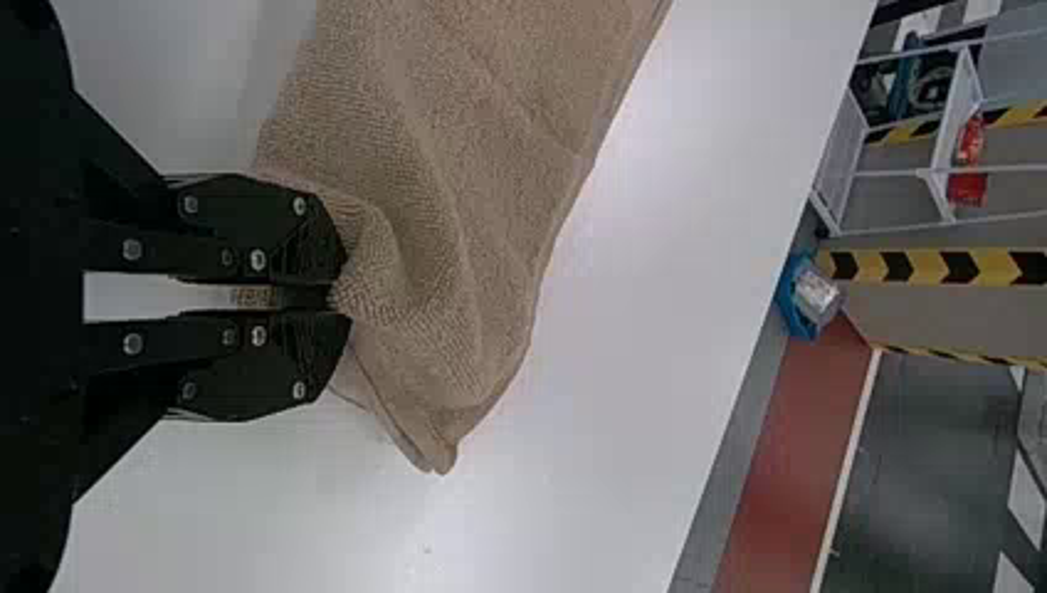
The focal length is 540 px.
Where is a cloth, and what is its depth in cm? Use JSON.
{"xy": [438, 124], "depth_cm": 25.5}
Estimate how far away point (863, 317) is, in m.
2.437
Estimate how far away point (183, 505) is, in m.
0.207
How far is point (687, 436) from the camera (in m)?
0.401
